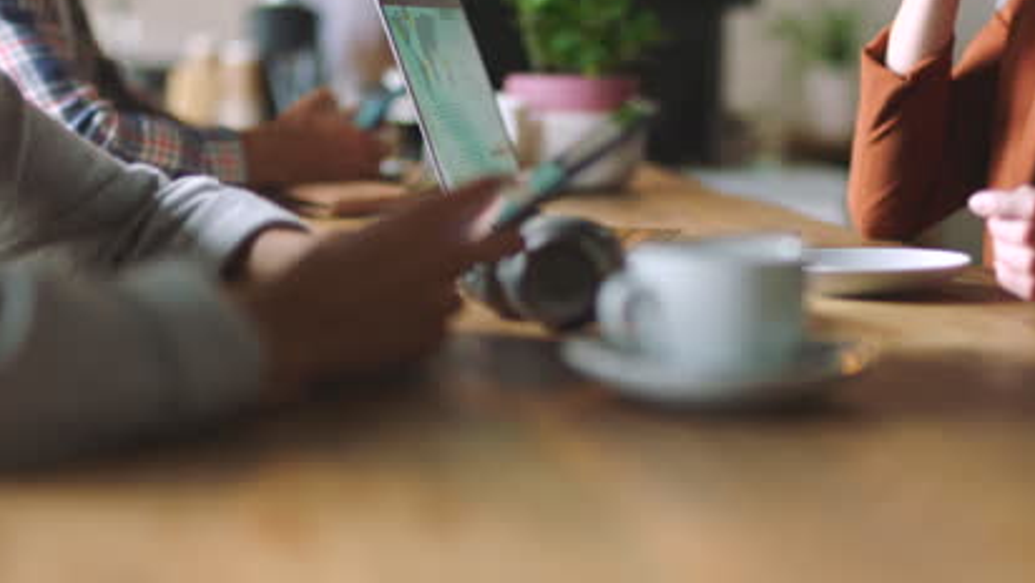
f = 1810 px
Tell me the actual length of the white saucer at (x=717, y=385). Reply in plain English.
About 0.146 m, I think.
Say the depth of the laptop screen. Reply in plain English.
Close to 1.461 m.
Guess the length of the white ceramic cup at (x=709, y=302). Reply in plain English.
Approximately 0.101 m.
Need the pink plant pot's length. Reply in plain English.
That's around 0.144 m.
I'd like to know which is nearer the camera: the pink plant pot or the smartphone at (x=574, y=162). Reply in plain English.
I'd say the smartphone.
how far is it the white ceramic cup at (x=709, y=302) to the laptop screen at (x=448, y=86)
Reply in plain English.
That's roughly 0.620 m.
